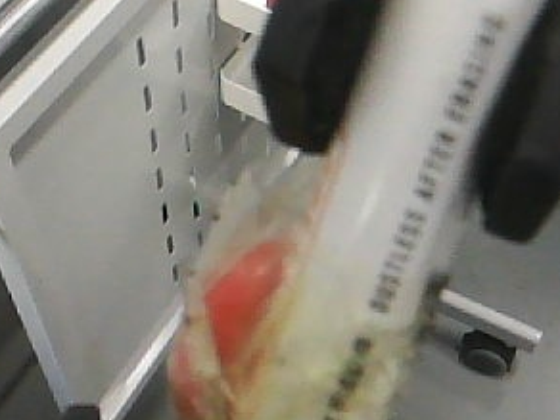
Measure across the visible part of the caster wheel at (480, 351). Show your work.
Physical size ~ 7.1 cm
Opposite edges: (460, 341), (511, 367)
Size in the image = sqrt((511 - 460)**2 + (367 - 341)**2) = 57 px
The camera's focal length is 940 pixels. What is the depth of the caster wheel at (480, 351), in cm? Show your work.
Depth = focal length * physical size / size in the image = 940 * 7.1 / 57 = 117.1 cm
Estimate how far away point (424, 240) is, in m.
0.09
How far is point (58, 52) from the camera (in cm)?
48.9
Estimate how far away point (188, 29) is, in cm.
64.3
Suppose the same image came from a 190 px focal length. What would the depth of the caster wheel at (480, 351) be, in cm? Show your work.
Depth = focal length * physical size / size in the image = 190 * 7.1 / 57 = 23.7 cm
